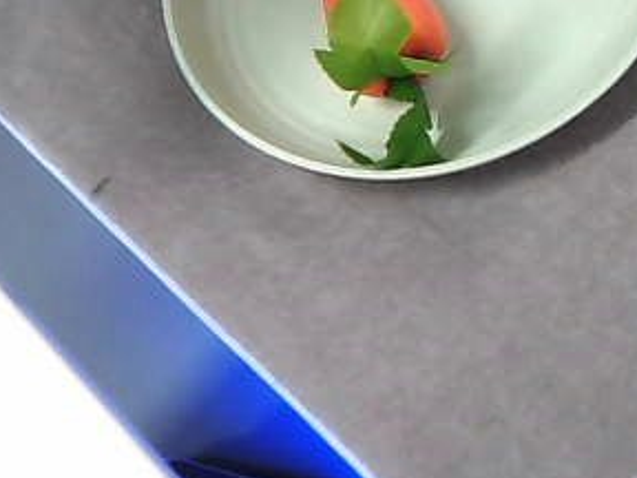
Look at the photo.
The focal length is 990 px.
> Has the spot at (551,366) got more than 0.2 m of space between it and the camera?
yes
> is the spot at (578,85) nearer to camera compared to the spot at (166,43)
yes
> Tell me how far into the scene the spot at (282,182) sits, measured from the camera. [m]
0.394 m
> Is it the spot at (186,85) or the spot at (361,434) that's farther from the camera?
the spot at (186,85)
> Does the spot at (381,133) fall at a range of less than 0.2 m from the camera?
no
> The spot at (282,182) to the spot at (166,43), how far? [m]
0.088 m
